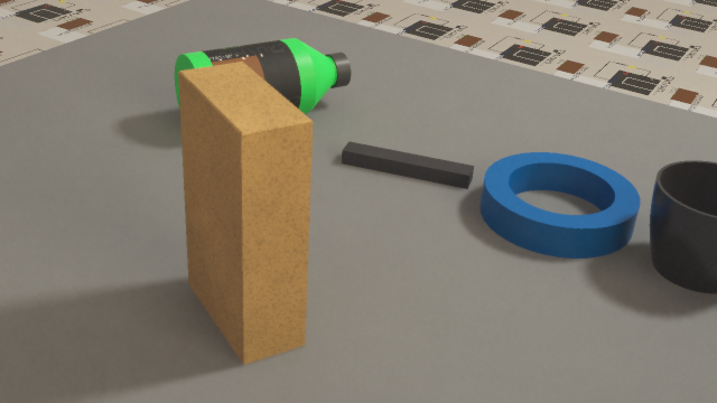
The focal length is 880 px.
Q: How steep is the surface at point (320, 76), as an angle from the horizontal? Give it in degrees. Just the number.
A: 76
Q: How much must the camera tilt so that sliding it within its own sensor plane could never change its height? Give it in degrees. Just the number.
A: 60
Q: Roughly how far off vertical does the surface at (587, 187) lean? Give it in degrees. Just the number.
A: 0
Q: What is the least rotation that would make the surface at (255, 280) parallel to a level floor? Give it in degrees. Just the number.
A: 90
